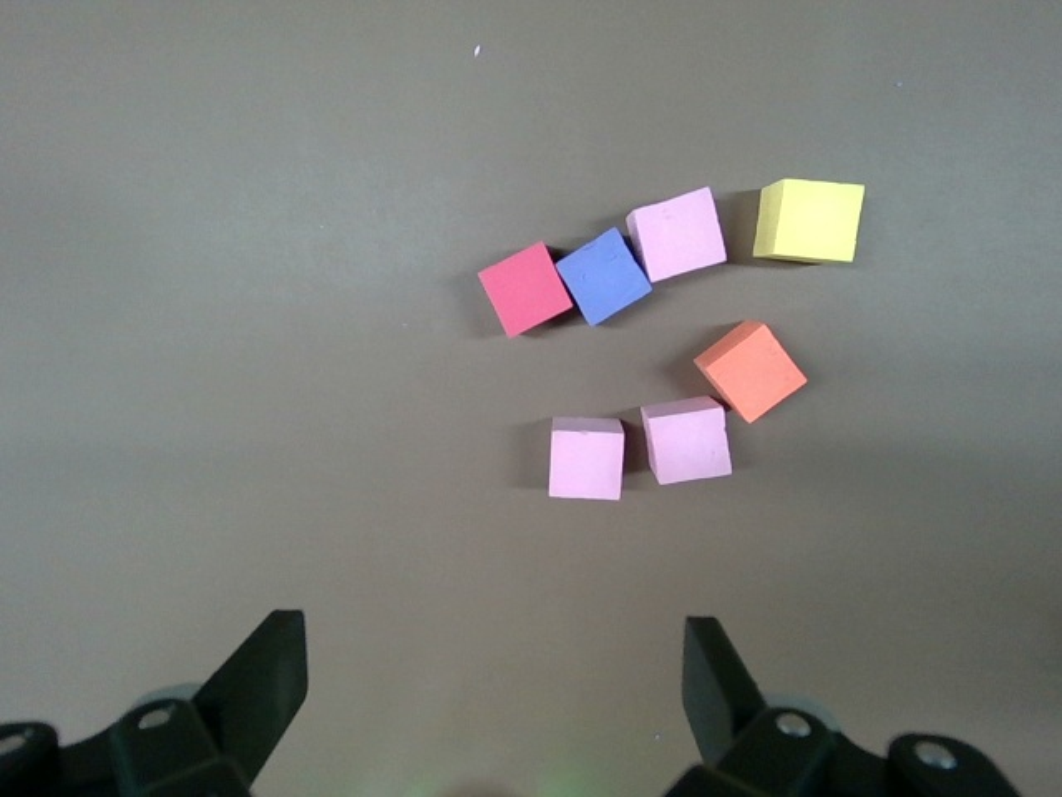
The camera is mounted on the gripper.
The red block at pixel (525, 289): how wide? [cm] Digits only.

5.9

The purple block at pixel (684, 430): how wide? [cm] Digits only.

6.6

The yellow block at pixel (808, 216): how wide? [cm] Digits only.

7.9

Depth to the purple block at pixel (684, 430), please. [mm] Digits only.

548

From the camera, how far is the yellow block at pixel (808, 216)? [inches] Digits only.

20.1

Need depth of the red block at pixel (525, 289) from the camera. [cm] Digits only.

53.4

